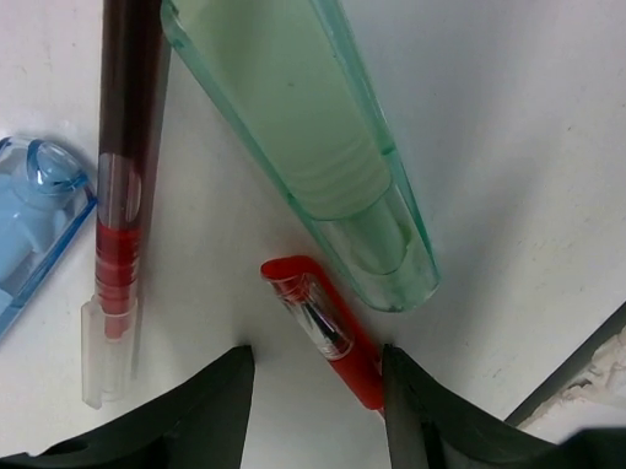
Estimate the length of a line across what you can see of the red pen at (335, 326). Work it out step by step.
Physical span ≈ 1.3 cm
Endpoints: (314, 343), (351, 314)
Span in the image = √((351 − 314)² + (343 − 314)²) = 47 px
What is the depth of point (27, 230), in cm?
10.2
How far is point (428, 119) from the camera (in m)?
0.097
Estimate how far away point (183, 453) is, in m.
0.083
